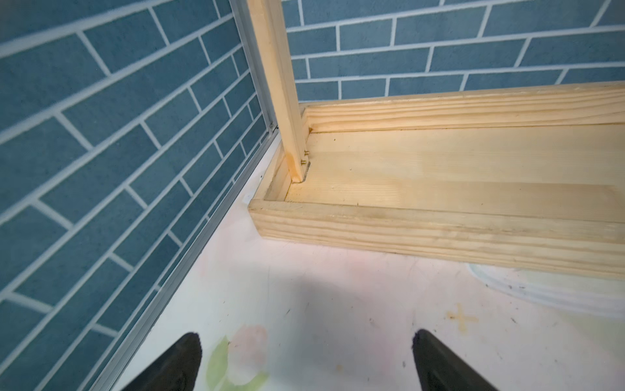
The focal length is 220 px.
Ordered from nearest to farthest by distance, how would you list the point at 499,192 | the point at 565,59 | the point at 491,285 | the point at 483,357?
1. the point at 483,357
2. the point at 491,285
3. the point at 499,192
4. the point at 565,59

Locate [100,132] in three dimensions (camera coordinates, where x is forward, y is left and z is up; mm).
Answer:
(230, 215, 76)

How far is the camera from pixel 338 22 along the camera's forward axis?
337 millimetres

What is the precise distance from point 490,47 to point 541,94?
0.313 feet

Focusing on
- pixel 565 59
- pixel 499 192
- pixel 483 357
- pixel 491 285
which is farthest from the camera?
pixel 565 59

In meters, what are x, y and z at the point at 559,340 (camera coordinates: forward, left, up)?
(0.164, -0.191, -0.091)

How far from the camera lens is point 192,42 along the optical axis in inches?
12.54

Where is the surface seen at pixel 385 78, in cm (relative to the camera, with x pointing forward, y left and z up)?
(36.7, -13.5, 20.6)

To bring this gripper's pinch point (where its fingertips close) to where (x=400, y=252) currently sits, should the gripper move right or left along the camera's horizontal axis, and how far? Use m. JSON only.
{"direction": "right", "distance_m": 0.094}

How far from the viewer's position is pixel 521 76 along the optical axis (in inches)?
12.67

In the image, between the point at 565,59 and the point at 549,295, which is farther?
the point at 565,59

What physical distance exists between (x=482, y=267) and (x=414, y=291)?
0.07 meters

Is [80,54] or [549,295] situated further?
[80,54]

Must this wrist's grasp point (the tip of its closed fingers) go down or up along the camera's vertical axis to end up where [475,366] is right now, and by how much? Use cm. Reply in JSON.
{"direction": "down", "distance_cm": 5.8}

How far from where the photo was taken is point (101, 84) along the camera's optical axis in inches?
8.89

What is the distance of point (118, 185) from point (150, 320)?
0.480 feet

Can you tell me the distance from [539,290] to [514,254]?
0.118 ft

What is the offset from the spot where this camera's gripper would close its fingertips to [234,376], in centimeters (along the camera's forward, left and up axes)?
(9.0, 6.0, -8.2)

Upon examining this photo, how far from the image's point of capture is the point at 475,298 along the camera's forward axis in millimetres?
188

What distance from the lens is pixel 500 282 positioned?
19.2 centimetres

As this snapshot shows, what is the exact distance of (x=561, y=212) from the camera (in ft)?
0.72

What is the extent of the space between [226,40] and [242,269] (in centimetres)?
36.3

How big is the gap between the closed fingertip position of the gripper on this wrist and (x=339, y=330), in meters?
0.11

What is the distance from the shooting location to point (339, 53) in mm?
364

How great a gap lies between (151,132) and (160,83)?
60 millimetres

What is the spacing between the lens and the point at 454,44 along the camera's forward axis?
1.036 ft

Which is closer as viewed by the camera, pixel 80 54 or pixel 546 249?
pixel 546 249
